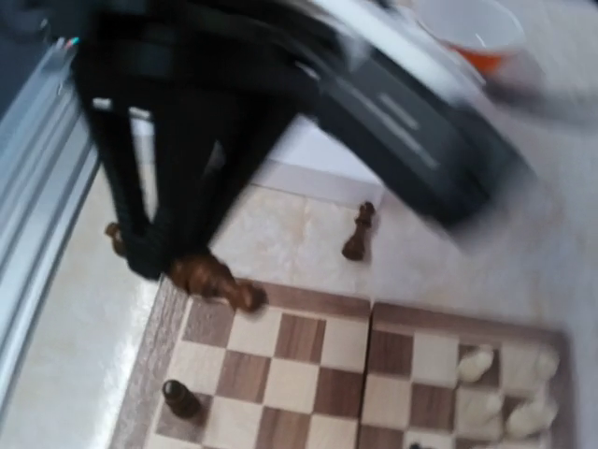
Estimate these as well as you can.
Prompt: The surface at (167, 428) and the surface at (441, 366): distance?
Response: 6.8 inches

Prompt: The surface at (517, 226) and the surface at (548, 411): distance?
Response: 7.2 inches

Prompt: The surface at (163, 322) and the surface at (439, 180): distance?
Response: 9.7 inches

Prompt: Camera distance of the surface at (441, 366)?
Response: 11.4 inches

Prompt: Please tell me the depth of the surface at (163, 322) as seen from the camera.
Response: 11.9 inches

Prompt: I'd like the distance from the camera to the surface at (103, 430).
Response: 11.2 inches

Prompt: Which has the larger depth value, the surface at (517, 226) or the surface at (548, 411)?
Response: the surface at (517, 226)

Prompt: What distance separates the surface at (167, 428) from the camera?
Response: 10.4 inches

